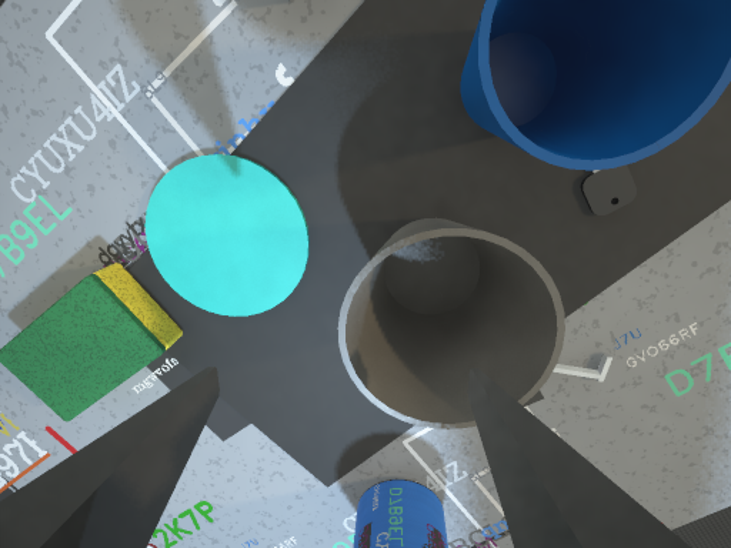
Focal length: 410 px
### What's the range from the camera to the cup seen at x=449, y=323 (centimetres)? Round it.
Roughly 24 centimetres from the viewpoint.

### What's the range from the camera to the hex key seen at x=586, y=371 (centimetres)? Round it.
Roughly 26 centimetres from the viewpoint.

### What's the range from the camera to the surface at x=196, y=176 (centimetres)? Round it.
Roughly 24 centimetres from the viewpoint.

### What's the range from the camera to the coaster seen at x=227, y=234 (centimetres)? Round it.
Roughly 25 centimetres from the viewpoint.

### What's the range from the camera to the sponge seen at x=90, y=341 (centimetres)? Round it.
Roughly 25 centimetres from the viewpoint.

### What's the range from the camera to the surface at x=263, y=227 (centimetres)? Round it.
Roughly 24 centimetres from the viewpoint.

